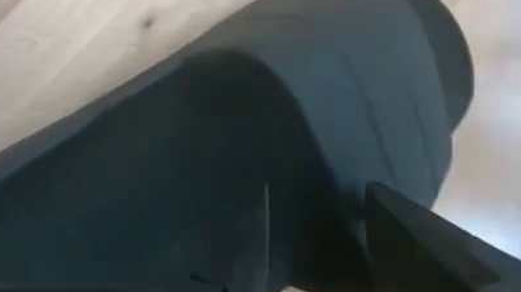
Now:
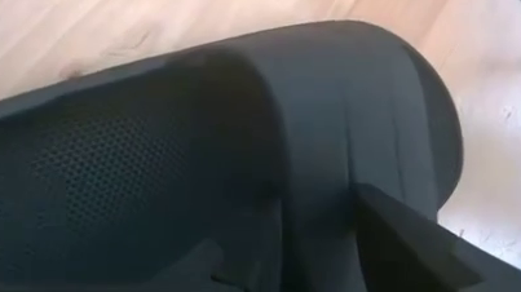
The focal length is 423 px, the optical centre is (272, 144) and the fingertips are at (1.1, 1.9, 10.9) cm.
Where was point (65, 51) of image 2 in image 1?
out of view
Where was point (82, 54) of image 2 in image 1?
[157, 3]
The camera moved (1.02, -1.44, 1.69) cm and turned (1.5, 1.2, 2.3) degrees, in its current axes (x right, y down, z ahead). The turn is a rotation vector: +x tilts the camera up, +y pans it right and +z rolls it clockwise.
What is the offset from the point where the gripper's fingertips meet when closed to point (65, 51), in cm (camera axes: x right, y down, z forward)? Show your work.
Match in image 1: out of view, so can't triangulate
Estimated depth ≈ 11.0 cm
Right of the camera = (x − centre x) × depth ÷ focal length = (65 − 272) × 11.0 ÷ 423 = -5.4 cm
Down from the camera = (y − centre y) × depth ÷ focal length = (51 − 144) × 11.0 ÷ 423 = -2.4 cm
From the fingertips = (right, down, depth) − fingertips = (-5.4, -2.4, 11.0) − (1.1, 1.9, 10.9) = (-6.5, -4.3, 0.1) cm
Between the fingers? no
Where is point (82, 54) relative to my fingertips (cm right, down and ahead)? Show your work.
Match in image 1: (157, 3)
Lens distortion: small
Without the rotation = (157, 3) rotated by (-1.5, -1.2, -2.3) degrees = (143, 19)
Parallax in x = 143 − 82 = 61 px
Pixels from centre = 143 − 272 = -129 px
Depth = (focal length × move right − pixels from centre × move ahead) ÷ parallax = (423 × 1.02 − (-129) × 1.69) ÷ 61 = (431.46 − (-218.01)) ÷ 61 = 649.47 ÷ 61 = 10.6 cm
Right of the camera = (x − centre x) × depth ÷ focal length = (82 − 272) × 10.6 ÷ 423 = -4.8 cm
Down from the camera = (y − centre y) × depth ÷ focal length = (54 − 144) × 10.6 ÷ 423 = -2.3 cm
From the fingertips = (right, down, depth) − fingertips = (-4.8, -2.3, 10.6) − (1.1, 1.9, 10.9) = (-5.9, -4.2, -0.3) cm
Between the fingers? no
